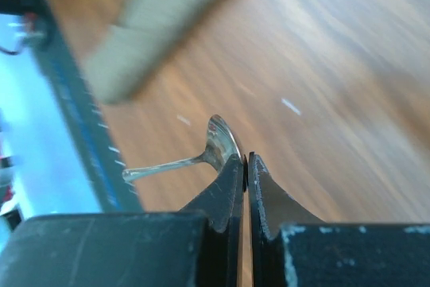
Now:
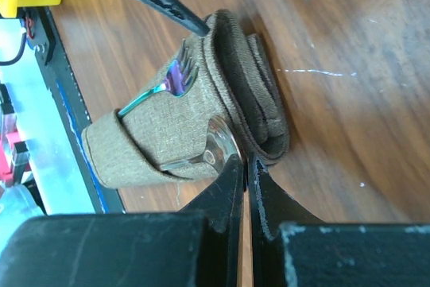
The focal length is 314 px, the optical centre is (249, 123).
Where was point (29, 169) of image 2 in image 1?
[11, 196]
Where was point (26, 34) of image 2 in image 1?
[23, 33]
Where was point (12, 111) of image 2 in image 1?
out of view
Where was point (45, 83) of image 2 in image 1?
[41, 72]
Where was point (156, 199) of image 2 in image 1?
[144, 110]
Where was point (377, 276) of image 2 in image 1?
on the gripper
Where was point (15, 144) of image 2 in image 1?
out of view
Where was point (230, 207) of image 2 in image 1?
on the gripper
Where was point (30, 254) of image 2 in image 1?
on the gripper
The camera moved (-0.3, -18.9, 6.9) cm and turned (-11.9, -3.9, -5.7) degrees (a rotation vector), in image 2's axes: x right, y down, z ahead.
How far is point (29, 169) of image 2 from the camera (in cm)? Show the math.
Match in image 1: (11, 196)
Lens distortion: small
With the camera's turn undone = (11, 196) rotated by (11.9, 3.9, 5.7) degrees = (44, 107)
Disparity in y = 107 - 169 = -62 px
Pixels from centre = 107 - 123 = -16 px
Depth = (focal length · move down - pixels from centre · move ahead) / disparity = (314 · (-18.9) - (-16) · 6.9) / (-62) = (-5934.6 - (-110.4)) / (-62) = -5824.2 / (-62) = 93.9 cm
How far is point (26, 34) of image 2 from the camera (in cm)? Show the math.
Match in image 1: (23, 33)
Lens distortion: small
With the camera's turn undone = (23, 33) rotated by (11.9, 3.9, 5.7) degrees = (49, -60)
Disparity in y = -60 - 34 = -94 px
Pixels from centre = -60 - 123 = -183 px
Depth = (focal length · move down - pixels from centre · move ahead) / disparity = (314 · (-18.9) - (-183) · 6.9) / (-94) = (-5934.6 - (-1262.7)) / (-94) = -4671.9 / (-94) = 49.7 cm
